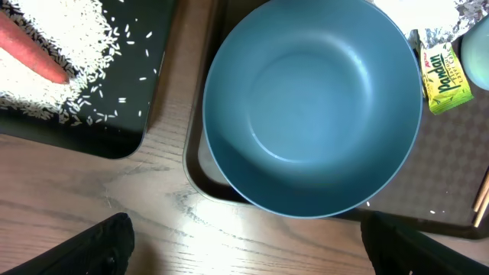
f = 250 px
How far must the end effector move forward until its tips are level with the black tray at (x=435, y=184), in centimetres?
I'd say 17.6 centimetres.
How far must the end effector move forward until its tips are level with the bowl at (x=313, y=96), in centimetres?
I'd say 18.5 centimetres.
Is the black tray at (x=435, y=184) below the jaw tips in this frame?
No.
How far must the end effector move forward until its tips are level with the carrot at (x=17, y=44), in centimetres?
I'd say 14.9 centimetres.
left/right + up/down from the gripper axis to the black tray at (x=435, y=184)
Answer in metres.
Move the gripper 0.233 metres to the right and 0.112 metres down.
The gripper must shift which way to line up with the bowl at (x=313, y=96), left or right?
Right for the bowl at (x=313, y=96).
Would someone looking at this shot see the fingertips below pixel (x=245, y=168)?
Yes.
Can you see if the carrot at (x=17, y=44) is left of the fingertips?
yes
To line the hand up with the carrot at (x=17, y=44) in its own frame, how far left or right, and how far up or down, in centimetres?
The sideways and vertical offset from the gripper's axis to the carrot at (x=17, y=44) is 19.2 centimetres to the left and 5.2 centimetres up.
